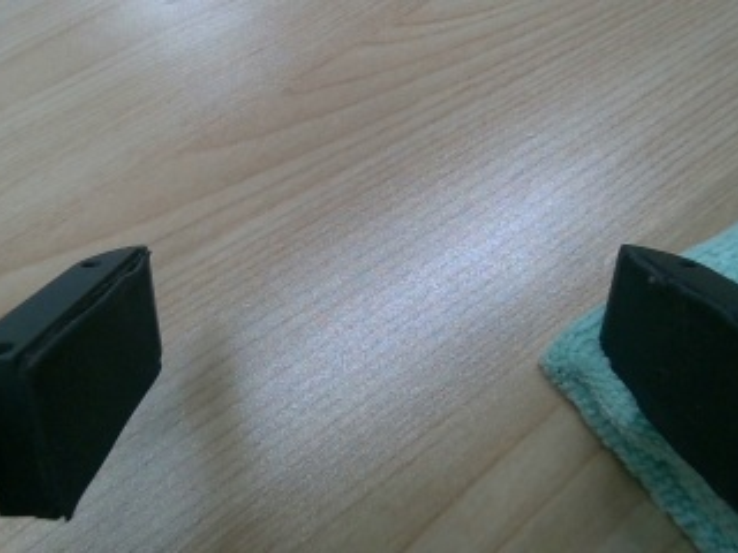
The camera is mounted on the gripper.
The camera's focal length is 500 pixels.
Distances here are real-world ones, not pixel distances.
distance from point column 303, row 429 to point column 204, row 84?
~0.099 m
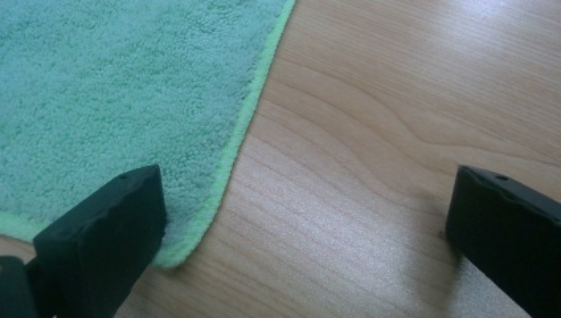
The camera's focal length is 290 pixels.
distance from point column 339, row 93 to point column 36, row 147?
~0.114 m
